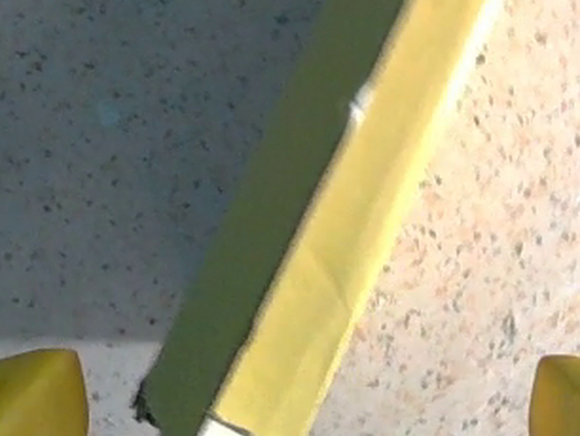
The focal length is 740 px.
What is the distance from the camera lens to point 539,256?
26.9 centimetres

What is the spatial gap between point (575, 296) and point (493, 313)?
30mm

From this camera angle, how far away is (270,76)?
26.7 cm

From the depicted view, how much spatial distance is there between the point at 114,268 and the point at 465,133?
0.136 m

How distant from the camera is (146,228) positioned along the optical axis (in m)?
0.269

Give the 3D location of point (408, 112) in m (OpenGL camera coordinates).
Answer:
(0.021, 0.018, -0.127)

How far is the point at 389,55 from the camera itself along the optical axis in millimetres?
121

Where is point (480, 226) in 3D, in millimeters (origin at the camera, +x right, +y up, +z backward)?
(69, -3, -269)

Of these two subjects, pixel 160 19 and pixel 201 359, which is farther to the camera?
pixel 160 19

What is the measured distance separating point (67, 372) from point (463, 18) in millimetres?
87

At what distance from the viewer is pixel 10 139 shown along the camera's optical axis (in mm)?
268

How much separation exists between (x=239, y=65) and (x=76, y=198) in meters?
0.076

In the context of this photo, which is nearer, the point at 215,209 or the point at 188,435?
the point at 188,435

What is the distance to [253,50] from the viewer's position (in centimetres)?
26.7

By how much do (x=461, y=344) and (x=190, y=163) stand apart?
11.6cm

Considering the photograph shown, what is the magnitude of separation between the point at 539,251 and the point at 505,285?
1.8 centimetres

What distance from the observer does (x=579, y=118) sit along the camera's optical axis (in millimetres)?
268

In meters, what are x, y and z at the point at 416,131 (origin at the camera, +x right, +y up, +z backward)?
(0.022, 0.015, -0.129)

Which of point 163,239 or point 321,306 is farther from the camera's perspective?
point 163,239

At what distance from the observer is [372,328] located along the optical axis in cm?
27.0

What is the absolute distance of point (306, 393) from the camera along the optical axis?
0.428 feet
